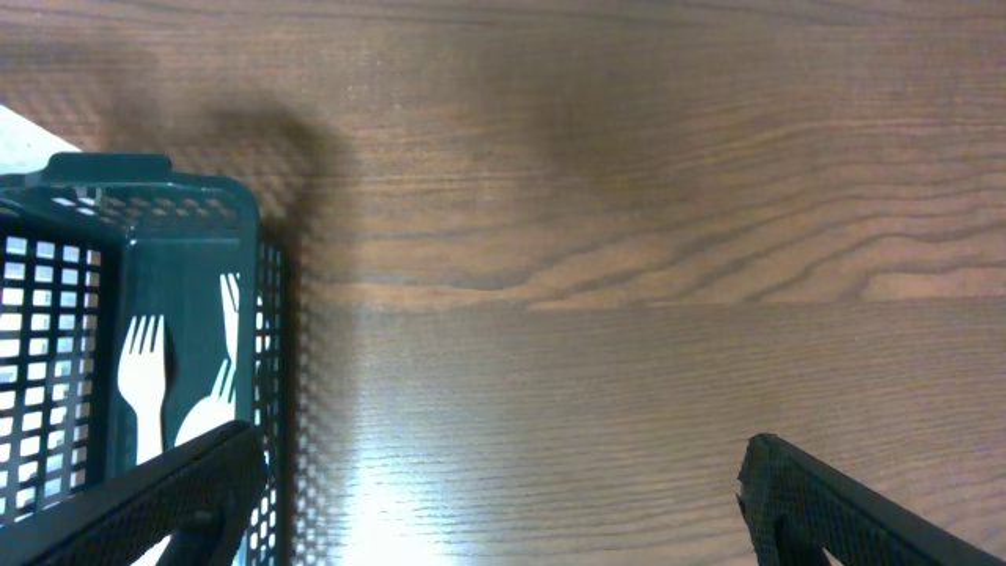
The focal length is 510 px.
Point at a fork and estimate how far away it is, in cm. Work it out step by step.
Location: (142, 360)
Edges: (120, 390), (164, 390)
Apparent span = 164 - 120 = 44 px
True span ≈ 2.5 cm
Distance from the camera = focal length × true span / apparent span = 510 × 2.5 / 44 = 29.0 cm
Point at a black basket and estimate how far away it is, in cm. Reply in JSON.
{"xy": [128, 233], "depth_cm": 30.0}
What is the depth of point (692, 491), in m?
0.320
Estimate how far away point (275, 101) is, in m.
0.328
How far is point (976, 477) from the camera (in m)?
0.330
